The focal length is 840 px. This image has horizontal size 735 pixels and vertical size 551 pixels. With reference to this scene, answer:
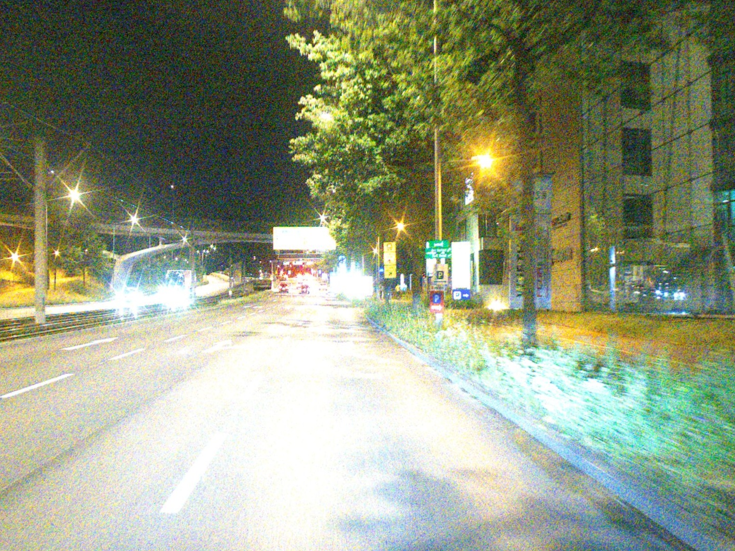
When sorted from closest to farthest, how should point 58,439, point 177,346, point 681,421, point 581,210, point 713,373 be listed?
1. point 681,421
2. point 58,439
3. point 713,373
4. point 177,346
5. point 581,210

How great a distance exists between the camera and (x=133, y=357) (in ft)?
58.9

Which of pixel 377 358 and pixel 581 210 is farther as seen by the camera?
pixel 581 210

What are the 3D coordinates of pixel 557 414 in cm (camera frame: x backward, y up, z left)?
(-854, -134, -192)

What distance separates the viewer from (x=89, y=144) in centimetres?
3339

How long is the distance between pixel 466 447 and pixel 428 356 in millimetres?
10004

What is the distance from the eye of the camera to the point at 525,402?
410 inches

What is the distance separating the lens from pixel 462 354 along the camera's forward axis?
17.0 m

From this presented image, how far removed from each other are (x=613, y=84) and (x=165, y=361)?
10.1 m

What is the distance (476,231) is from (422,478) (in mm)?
70267

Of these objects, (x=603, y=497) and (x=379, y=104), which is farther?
(x=379, y=104)

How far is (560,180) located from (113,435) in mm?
42621

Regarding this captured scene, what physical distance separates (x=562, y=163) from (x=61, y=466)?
43.9 meters

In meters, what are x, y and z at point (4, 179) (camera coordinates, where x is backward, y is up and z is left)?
(-33.65, 3.73, 14.77)

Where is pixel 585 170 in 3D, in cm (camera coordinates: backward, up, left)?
(-4482, 531, -1155)

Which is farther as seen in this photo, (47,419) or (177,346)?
(177,346)

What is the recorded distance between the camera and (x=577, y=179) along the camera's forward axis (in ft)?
148

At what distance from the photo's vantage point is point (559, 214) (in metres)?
48.5

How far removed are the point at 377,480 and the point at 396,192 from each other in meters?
22.9

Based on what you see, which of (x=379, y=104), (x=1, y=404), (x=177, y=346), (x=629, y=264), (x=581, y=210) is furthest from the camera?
(x=581, y=210)

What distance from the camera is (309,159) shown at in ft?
93.6

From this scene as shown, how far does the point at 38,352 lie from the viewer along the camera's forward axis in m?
18.8

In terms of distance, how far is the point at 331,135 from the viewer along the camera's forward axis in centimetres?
2868
